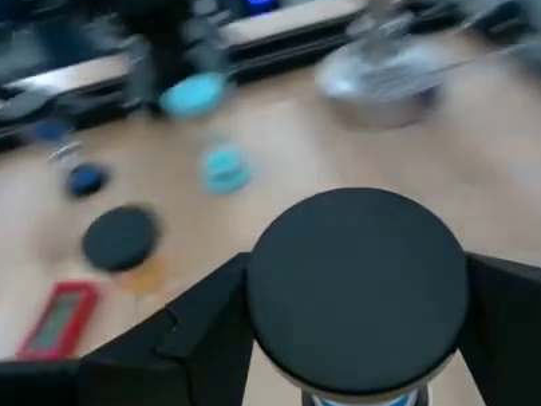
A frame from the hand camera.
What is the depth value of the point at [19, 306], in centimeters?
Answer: 36.8
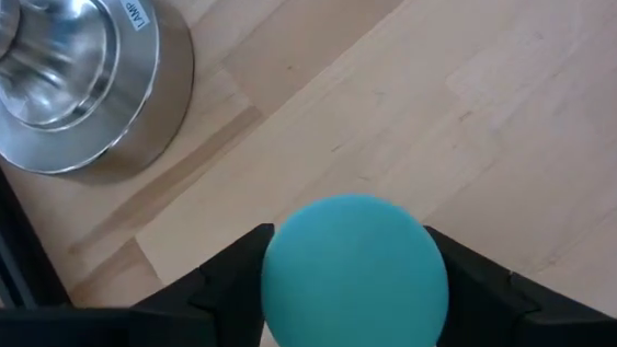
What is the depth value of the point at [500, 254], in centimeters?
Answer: 16.6
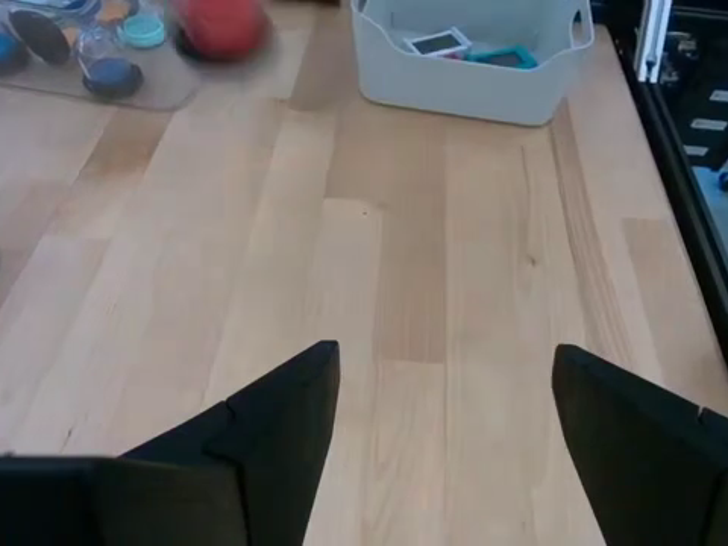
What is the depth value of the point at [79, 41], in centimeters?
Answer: 42.7
